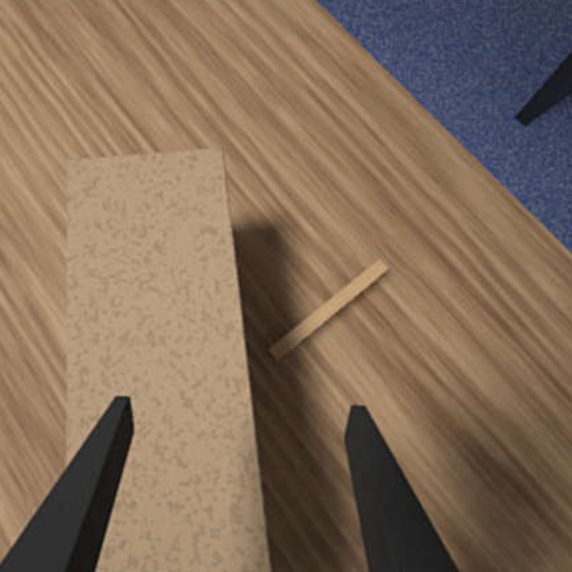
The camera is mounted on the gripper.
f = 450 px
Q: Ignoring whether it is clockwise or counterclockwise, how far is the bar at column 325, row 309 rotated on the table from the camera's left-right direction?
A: 41°
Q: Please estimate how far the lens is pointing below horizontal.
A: 70°
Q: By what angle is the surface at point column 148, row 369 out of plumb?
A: 90°
